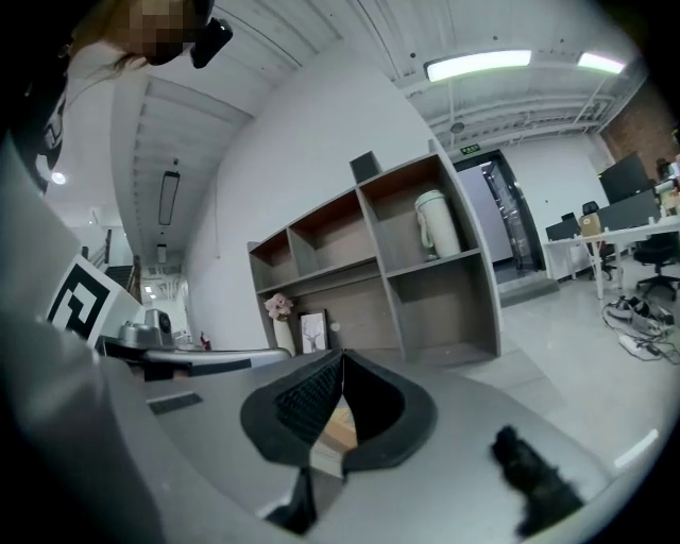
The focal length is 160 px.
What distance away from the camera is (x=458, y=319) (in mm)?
435

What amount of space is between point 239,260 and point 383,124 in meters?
1.26

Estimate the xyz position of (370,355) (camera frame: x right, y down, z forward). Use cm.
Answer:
(9.6, 30.4, 53.9)

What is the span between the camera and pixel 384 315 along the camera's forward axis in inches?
22.07

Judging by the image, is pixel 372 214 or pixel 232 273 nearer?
pixel 372 214

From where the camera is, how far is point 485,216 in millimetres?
2313

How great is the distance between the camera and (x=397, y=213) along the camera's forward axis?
20.34 inches

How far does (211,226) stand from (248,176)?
93.6 centimetres

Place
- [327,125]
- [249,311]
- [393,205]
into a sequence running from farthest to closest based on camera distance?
[249,311] > [327,125] > [393,205]

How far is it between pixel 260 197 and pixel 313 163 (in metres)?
0.47

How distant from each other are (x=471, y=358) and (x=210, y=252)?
89.94 inches

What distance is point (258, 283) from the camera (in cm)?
73.6

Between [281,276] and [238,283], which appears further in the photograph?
[238,283]

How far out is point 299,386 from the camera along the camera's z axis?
63 mm

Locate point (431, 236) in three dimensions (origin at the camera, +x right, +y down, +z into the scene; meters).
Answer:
(0.249, -0.101, 0.415)

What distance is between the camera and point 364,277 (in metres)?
0.57

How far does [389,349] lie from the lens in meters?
0.55

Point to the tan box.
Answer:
[336, 429]
